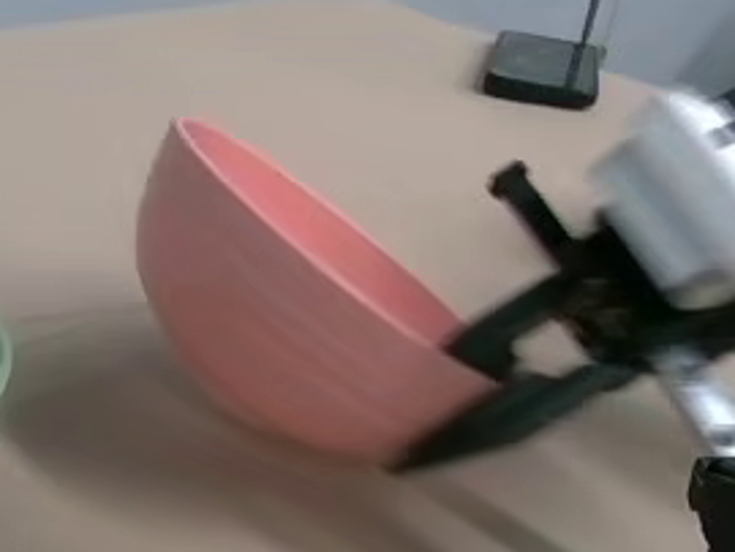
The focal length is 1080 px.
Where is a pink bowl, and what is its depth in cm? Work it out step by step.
Location: (308, 333)
Opposite edges: (145, 193), (424, 432)
Size in the image = sqrt((424 - 145)^2 + (432 - 193)^2) = 367 px
True size ≈ 10.9 cm
Depth = focal length * true size / size in the image = 1080 * 10.9 / 367 = 32.1 cm
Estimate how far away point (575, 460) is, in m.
0.366
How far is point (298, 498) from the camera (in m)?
0.337
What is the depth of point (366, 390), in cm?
30.2
